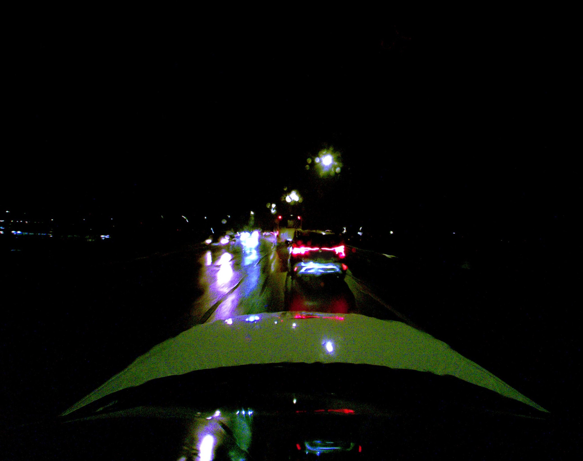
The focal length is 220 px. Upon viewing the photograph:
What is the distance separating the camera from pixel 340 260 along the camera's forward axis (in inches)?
232

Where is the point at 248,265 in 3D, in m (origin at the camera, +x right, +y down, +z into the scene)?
(-2.10, 1.59, 9.84)

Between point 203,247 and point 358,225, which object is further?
point 358,225

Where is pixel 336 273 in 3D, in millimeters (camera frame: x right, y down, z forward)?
(1090, 1174, 5862)

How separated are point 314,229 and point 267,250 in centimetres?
1115

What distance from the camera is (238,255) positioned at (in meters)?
13.3

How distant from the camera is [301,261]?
5889mm

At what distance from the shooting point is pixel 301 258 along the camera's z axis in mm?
5843

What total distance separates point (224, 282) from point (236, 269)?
2235 mm

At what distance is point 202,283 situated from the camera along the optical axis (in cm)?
627

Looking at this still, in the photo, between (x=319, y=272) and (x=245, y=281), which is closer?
(x=319, y=272)

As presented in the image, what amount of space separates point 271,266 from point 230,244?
35.5 ft

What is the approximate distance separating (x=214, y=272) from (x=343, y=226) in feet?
16.3

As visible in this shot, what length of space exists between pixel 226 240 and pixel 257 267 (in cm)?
1053

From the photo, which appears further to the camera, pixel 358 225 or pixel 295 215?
pixel 358 225

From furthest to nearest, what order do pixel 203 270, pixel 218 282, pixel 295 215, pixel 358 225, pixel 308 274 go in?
pixel 358 225 → pixel 295 215 → pixel 203 270 → pixel 218 282 → pixel 308 274

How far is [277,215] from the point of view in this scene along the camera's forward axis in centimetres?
2110

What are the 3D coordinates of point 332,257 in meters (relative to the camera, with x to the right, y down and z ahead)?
(1.02, 0.77, 5.92)

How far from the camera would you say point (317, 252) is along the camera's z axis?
19.3ft

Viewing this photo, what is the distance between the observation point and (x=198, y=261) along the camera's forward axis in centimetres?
1091

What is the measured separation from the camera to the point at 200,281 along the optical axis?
6.56m

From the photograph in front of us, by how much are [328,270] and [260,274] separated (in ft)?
8.90

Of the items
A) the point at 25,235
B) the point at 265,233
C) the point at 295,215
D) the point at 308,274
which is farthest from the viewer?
the point at 265,233
